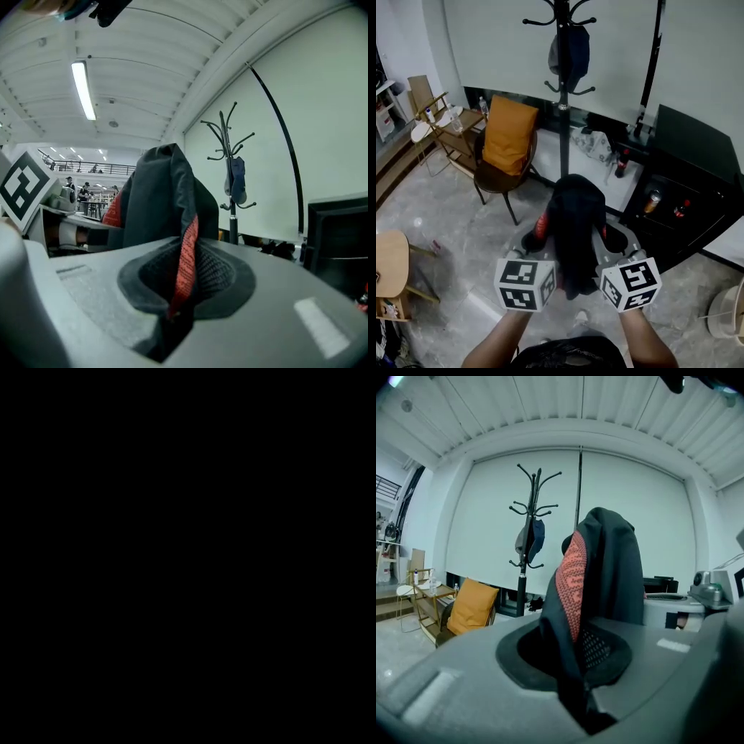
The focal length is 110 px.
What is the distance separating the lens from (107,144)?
271.5 cm

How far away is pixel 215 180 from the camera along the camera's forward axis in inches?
52.63

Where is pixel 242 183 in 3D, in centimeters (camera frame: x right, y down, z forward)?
(31.2, -0.2, 54.0)

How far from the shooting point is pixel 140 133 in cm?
277.3

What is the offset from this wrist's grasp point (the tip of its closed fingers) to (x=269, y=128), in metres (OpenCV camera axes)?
(0.718, -0.527, 0.600)

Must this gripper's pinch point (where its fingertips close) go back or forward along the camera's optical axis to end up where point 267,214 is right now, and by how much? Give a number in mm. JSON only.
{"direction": "forward", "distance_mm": 601}

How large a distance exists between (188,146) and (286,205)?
1926 mm

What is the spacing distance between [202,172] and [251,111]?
3.329ft

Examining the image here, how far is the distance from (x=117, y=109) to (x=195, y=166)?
6.722 feet

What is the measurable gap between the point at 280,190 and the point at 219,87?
156.8cm

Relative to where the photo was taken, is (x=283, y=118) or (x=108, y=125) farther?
(x=108, y=125)

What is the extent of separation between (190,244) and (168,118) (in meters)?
2.751

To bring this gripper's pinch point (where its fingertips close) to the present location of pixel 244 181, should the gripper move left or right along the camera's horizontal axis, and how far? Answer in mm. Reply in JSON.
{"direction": "right", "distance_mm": 326}

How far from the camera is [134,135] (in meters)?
2.836

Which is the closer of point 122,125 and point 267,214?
point 267,214

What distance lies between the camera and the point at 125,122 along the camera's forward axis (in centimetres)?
229.0

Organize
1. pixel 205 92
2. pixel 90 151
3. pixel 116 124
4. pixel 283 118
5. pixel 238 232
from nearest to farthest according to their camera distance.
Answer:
pixel 283 118 < pixel 238 232 < pixel 205 92 < pixel 116 124 < pixel 90 151

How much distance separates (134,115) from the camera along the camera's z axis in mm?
2091

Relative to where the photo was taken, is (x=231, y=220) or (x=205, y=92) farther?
(x=205, y=92)

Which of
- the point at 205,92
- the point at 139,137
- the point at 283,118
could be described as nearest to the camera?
the point at 283,118

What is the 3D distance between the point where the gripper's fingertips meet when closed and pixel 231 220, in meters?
0.583

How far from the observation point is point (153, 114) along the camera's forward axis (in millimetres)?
2145

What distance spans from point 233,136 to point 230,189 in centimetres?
78.0

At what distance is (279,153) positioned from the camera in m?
0.645

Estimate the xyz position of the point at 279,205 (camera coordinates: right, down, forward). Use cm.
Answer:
(70.1, 16.5, 63.2)

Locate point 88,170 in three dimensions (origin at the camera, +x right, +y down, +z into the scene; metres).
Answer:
(-6.445, -0.877, 6.036)

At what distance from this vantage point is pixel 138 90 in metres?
1.503
